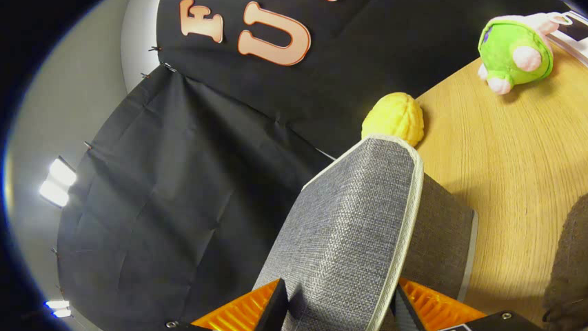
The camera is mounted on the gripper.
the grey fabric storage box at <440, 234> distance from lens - 161 millimetres
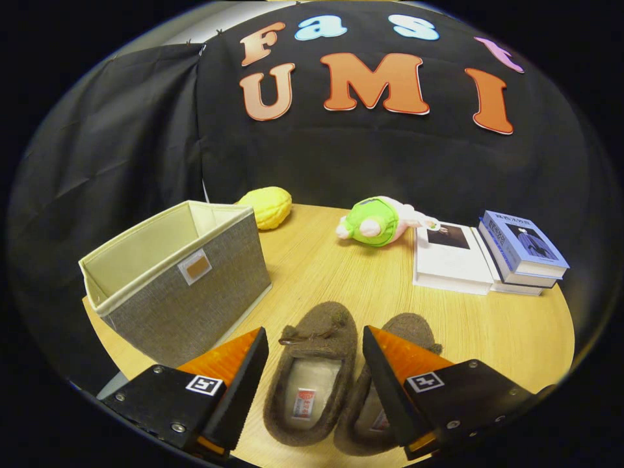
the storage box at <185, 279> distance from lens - 200 millimetres
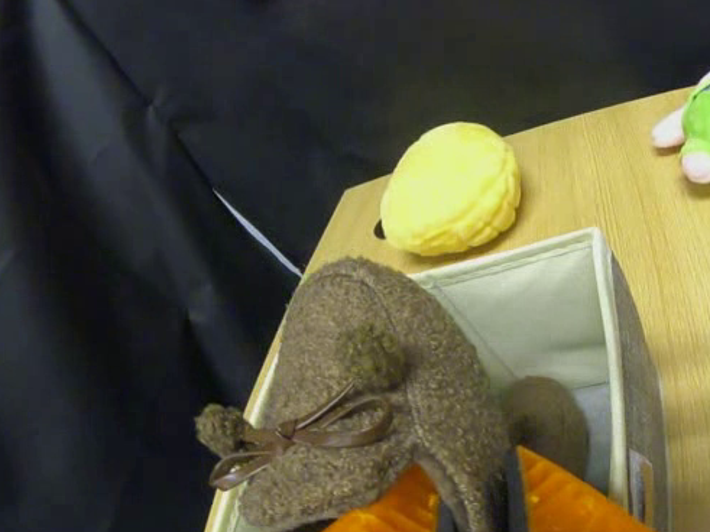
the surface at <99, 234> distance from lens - 773 millimetres
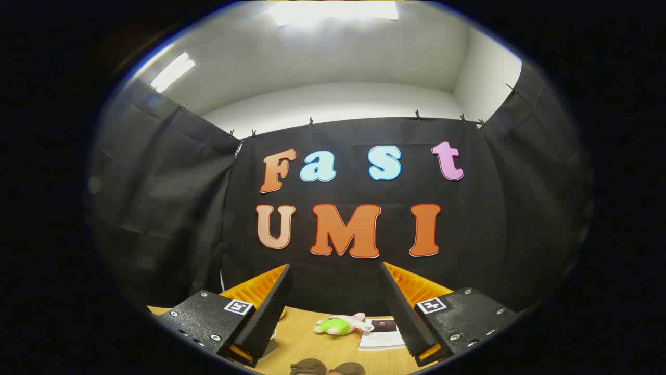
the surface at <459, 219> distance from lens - 711 millimetres
